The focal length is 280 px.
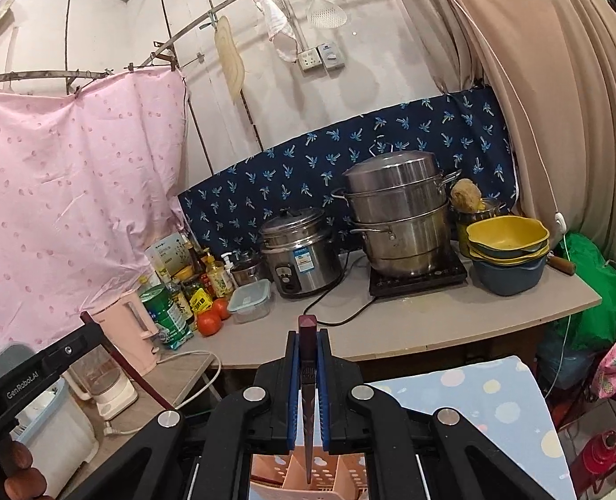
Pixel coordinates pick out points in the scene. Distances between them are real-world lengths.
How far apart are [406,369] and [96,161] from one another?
128.1 cm

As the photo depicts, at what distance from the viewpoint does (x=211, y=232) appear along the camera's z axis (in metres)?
1.284

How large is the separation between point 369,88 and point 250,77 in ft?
1.725

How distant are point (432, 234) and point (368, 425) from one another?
2.272 feet

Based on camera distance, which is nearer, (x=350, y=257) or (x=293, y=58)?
(x=293, y=58)

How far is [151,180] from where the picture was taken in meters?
1.037

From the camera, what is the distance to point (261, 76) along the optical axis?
1.055 meters

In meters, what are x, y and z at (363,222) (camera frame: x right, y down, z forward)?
(0.150, -0.076, 0.742)

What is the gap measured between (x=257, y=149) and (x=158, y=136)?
47.4 cm

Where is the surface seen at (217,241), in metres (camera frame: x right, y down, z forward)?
(-0.438, -0.047, 1.301)

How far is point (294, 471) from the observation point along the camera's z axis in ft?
0.877

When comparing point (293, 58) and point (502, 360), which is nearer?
point (502, 360)

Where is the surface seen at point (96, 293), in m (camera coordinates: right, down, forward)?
(-0.739, 0.136, 0.748)

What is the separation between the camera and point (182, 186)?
1.278 m

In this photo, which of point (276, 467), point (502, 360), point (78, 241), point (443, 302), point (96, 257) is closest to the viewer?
point (276, 467)

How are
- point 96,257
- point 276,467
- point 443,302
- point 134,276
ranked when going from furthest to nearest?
point 134,276, point 96,257, point 443,302, point 276,467

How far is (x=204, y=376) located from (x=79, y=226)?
672 mm

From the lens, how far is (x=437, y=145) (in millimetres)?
898

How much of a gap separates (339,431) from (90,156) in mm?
1215

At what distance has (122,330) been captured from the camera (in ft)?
2.137

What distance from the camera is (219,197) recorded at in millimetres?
1192

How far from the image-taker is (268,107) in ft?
3.618

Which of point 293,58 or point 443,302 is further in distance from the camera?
point 293,58
